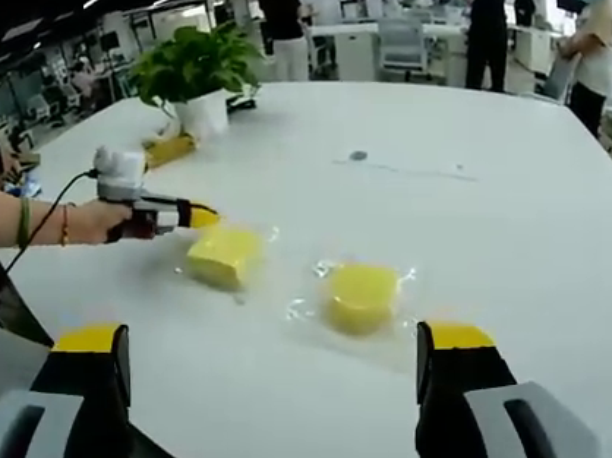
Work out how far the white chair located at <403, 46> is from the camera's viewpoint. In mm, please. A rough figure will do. The camera is 2629 mm from the white chair located at <403, 46>.
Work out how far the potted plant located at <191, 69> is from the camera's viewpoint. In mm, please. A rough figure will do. The camera is 614 mm from the potted plant located at <191, 69>.
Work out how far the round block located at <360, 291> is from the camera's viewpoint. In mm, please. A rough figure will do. The camera is 328 mm from the round block located at <360, 291>.
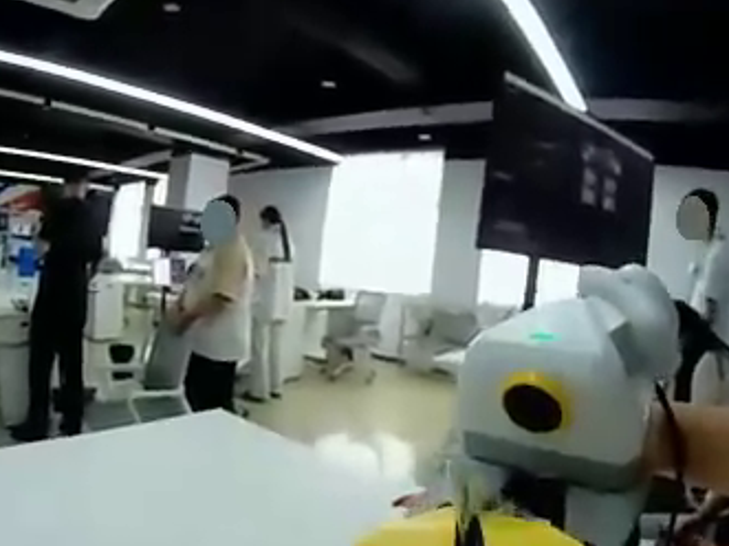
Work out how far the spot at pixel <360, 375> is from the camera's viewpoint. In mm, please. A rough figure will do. The camera is 4963 mm from the spot at pixel <360, 375>.
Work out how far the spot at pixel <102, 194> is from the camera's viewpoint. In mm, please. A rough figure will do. The camera is 2849 mm from the spot at pixel <102, 194>.
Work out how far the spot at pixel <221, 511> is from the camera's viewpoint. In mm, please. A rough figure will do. The camera is 758 mm from the spot at pixel <221, 511>.
